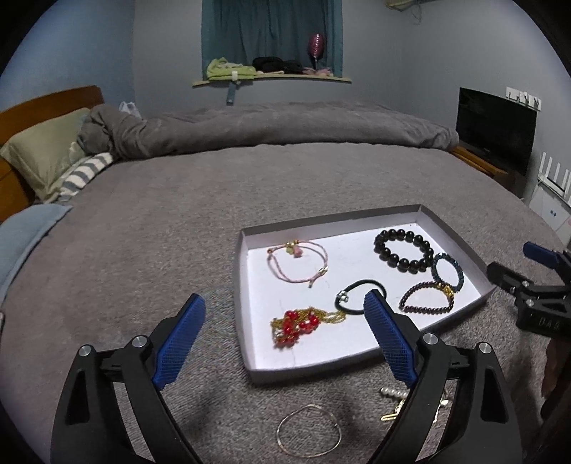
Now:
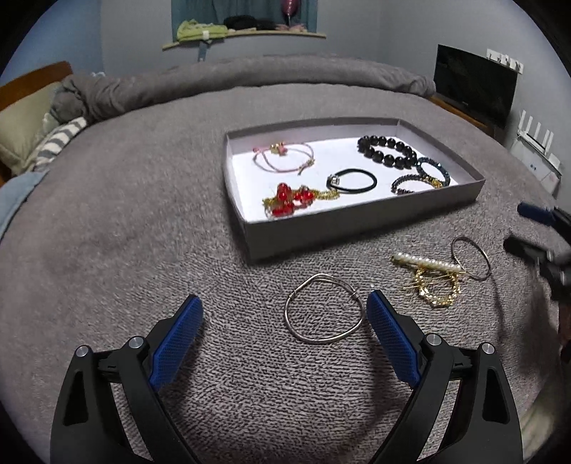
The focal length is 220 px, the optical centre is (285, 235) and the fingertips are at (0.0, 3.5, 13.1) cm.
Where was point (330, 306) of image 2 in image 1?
[314, 431]
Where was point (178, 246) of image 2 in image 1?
[192, 358]
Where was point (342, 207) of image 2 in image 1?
[338, 357]
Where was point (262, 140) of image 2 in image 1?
[278, 236]
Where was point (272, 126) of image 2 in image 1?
[289, 222]
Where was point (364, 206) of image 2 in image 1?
[359, 355]
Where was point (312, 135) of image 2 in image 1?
[330, 230]
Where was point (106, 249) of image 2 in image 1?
[125, 332]
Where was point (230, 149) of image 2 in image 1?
[245, 247]
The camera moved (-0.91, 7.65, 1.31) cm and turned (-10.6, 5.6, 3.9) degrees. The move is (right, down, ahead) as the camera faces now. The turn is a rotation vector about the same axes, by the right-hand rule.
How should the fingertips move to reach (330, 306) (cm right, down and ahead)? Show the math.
Match in image 1: (314, 431)
Lens distortion: too large to triangulate
Depth ≈ 12.7 cm
Right of the camera ≈ 2.7 cm
Down from the camera ≈ 4.3 cm
From the fingertips = (right, down, depth) - fingertips = (2.7, 4.3, 12.7) - (0.0, 3.5, 13.1) = (2.7, 0.8, -0.4) cm
Between the fingers? maybe
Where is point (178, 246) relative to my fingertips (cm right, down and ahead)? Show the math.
Match in image 1: (192, 358)
Lens distortion: too large to triangulate
Depth ≈ 16.5 cm
Right of the camera ≈ -8.7 cm
Down from the camera ≈ 0.8 cm
From the fingertips = (right, down, depth) - fingertips = (-8.7, 0.8, 16.5) - (0.0, 3.5, 13.1) = (-8.7, -2.7, 3.4) cm
Between the fingers? no
